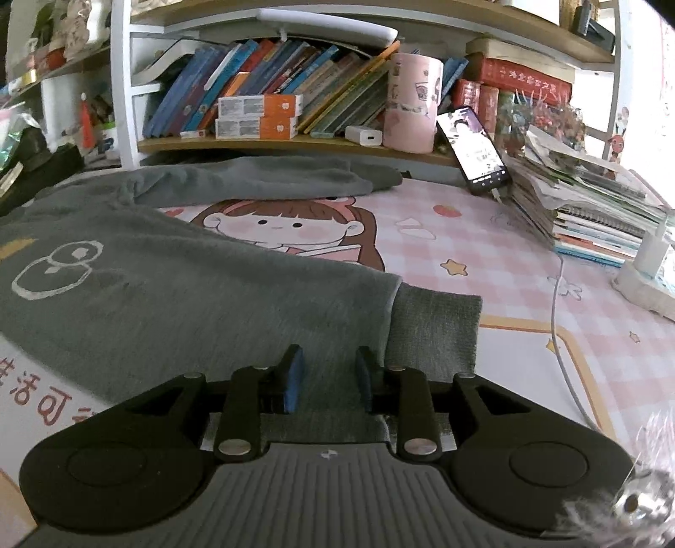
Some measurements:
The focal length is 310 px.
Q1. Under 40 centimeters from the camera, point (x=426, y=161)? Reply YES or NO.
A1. NO.

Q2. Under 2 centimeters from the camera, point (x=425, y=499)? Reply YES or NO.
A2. NO.

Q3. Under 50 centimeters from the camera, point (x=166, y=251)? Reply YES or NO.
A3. YES.

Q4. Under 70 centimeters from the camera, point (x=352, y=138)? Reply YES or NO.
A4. YES.

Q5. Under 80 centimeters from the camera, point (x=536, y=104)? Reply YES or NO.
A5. YES.

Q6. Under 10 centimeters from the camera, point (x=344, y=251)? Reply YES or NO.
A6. NO.

